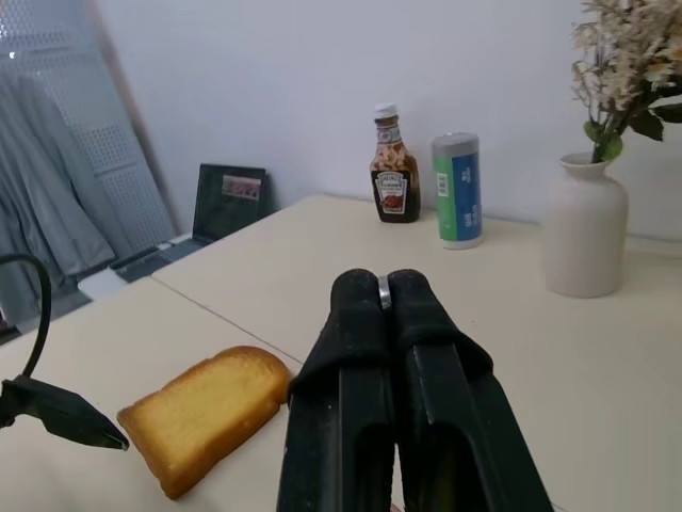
Depth to the spot at pixel (x=421, y=296), please. Tell me briefly.
Answer:
Roughly 85 millimetres.
Could you check which is nearer to the camera, the spot at pixel (x=28, y=238) or the spot at pixel (x=588, y=286)? Tell me briefly.
Answer:
The spot at pixel (x=588, y=286).
Need depth of the spot at pixel (x=36, y=124) from the camera. Answer in a sentence.
Answer:
The depth is 1164 millimetres.
Check which of the spot at pixel (x=467, y=261) and the spot at pixel (x=618, y=78) is farther from the camera. Answer in a sentence.
Answer:
That would be the spot at pixel (x=467, y=261).
How far is the spot at pixel (x=619, y=143) from where the picture was taken? Tell me briefly.
Answer:
367 millimetres from the camera.
